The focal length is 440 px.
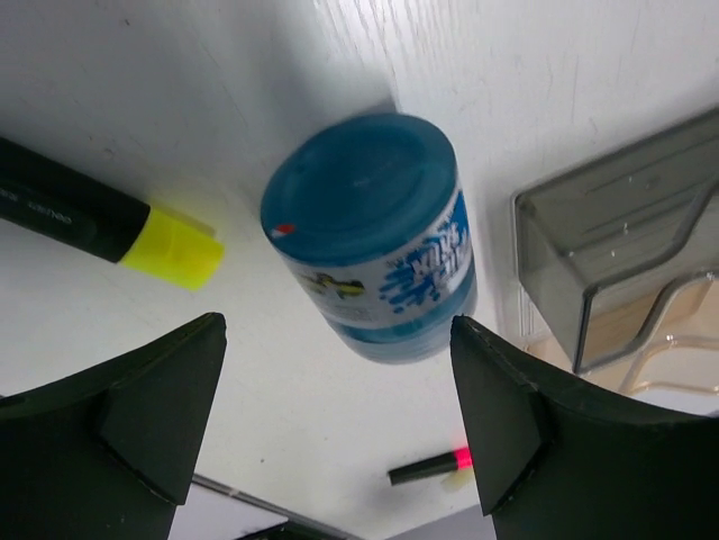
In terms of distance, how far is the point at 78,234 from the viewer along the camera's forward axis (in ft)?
0.483

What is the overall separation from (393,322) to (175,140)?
0.096m

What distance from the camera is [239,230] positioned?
18.3 cm

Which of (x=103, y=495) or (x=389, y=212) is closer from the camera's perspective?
(x=103, y=495)

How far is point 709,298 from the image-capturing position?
34.6cm

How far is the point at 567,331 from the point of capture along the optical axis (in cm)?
20.1

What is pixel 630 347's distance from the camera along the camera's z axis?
8.74 inches

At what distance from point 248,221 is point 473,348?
0.106 metres

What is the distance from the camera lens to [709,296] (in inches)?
13.56

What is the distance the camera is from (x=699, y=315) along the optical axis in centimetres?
36.6

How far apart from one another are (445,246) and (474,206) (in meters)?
0.084

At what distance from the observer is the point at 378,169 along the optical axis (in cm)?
13.9

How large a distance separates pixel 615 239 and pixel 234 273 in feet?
0.714

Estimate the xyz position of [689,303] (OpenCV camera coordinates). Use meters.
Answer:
(0.276, 0.024, 0.355)

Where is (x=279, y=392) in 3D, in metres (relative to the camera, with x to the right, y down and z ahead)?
(-0.047, 0.077, 0.288)

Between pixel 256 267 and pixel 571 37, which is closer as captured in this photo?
pixel 571 37

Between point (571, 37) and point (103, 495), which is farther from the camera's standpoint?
point (571, 37)
